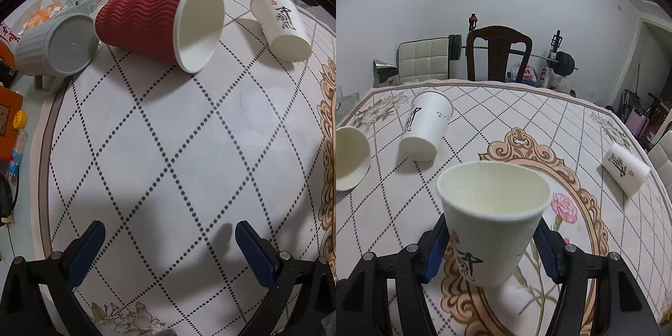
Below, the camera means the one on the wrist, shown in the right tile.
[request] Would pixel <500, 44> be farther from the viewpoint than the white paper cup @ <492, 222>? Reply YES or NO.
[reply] YES
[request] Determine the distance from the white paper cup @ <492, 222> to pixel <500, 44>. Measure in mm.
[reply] 1064 mm
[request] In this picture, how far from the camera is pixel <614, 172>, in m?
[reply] 0.235 m
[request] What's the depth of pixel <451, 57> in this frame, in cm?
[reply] 132.2 cm
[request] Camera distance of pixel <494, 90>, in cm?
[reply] 38.3 cm
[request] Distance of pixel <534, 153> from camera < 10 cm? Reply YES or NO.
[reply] NO
